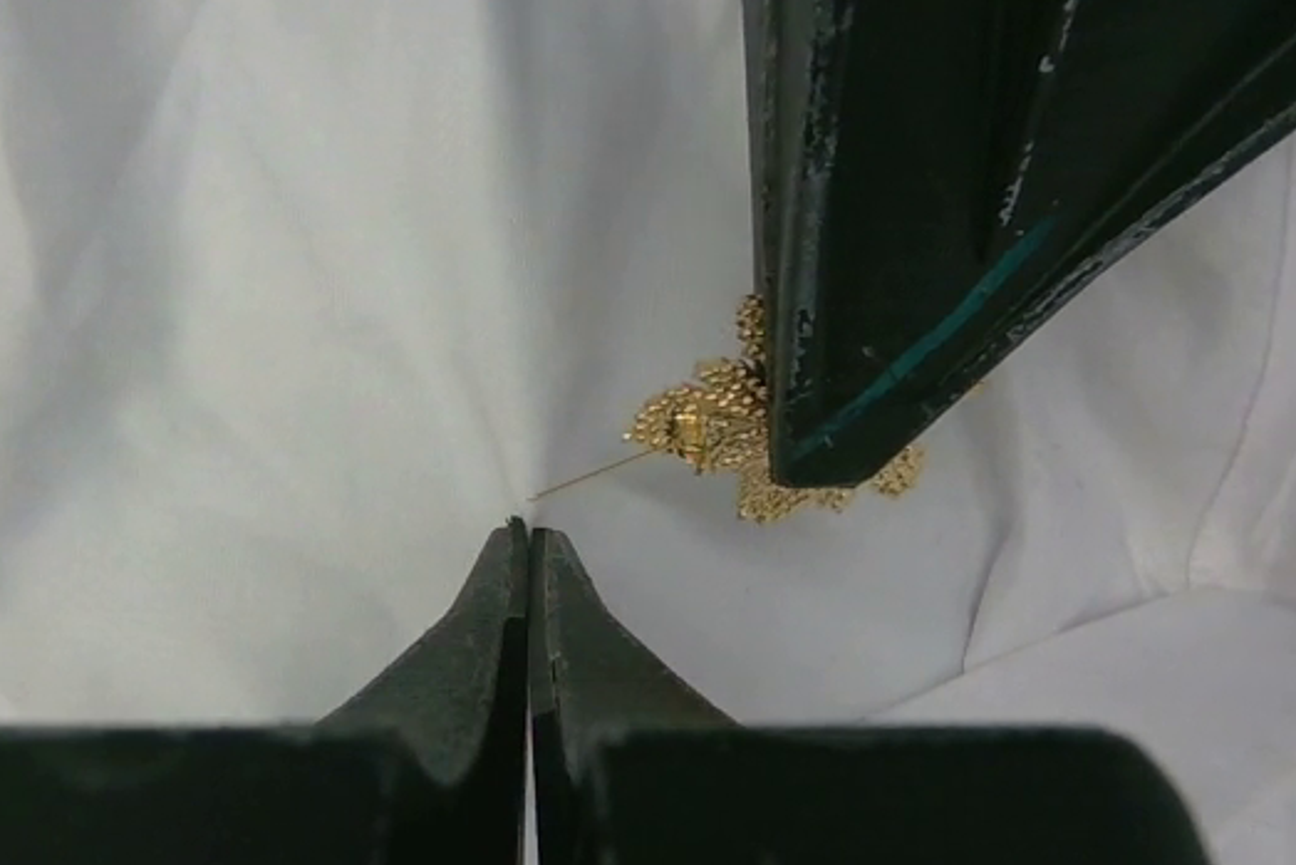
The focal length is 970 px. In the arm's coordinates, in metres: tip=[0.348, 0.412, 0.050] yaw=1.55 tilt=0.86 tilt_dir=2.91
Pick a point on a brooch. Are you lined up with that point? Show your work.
Brooch: pixel (709, 425)
Where the gripper would land, going straight down: (495, 541)
Gap right in the image ≈ 0.021 m
Gap up in the image ≈ 0.022 m
Image right, in the arm's axes = (cos(yaw), sin(yaw)) = (cos(1.55), sin(1.55)) = (0.021, 1.000)
Image up, in the arm's axes = (-sin(yaw), cos(yaw)) = (-1.000, 0.021)
Move = gap right × image right + gap up × image up = 0.021 × (0.021, 1.000) + 0.022 × (-1.000, 0.021) = (-0.022, 0.021) m
Goal = tip + move = (0.348, 0.412) + (-0.022, 0.021) = (0.326, 0.433) m
Distance to move = √((-0.022)² + 0.021²) = 0.030 m
Lined up (within 0.02 m)? 0.030 ≥ 0.02, so no
